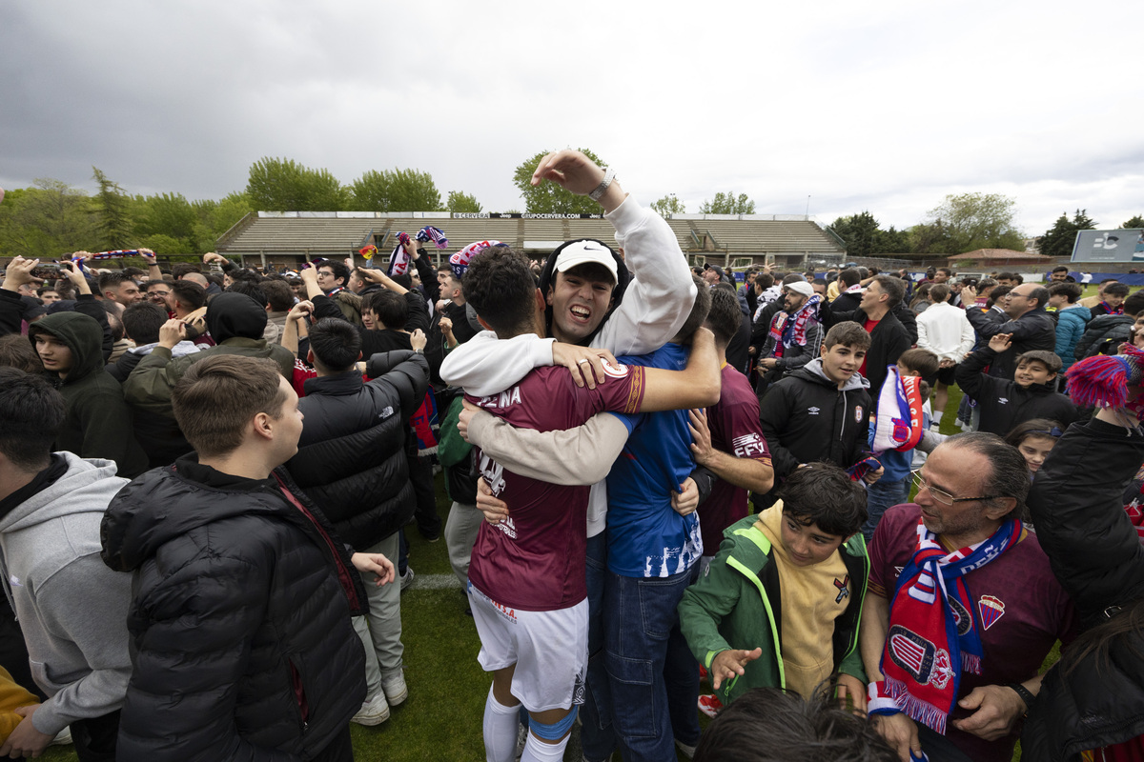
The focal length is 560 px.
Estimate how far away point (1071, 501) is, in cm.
109.3
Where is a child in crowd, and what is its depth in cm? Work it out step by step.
Location: (787, 591)
Endpoints: (727, 703), (837, 468)
Apparent span = √((837 − 727)² + (703 − 468)²) = 259 px
True span ≈ 67.2 cm
Distance from the camera = focal length × true span ÷ apparent span = 560 × 67.2 ÷ 259 = 145.3 cm
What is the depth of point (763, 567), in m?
1.43
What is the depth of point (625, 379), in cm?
120.9
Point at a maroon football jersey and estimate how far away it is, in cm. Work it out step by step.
Location: (542, 508)
Endpoints: (517, 608), (567, 370)
Apparent span = √((567 − 517)² + (608 − 370)²) = 243 px
True span ≈ 57.6 cm
Distance from the camera = focal length × true span ÷ apparent span = 560 × 57.6 ÷ 243 = 132.7 cm
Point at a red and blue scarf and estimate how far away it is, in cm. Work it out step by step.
Location: (933, 629)
Endpoints: (906, 713), (1011, 519)
Apparent span = √((1011 − 906)² + (713 − 519)²) = 221 px
True span ≈ 52.8 cm
Distance from the camera = focal length × true span ÷ apparent span = 560 × 52.8 ÷ 221 = 133.8 cm
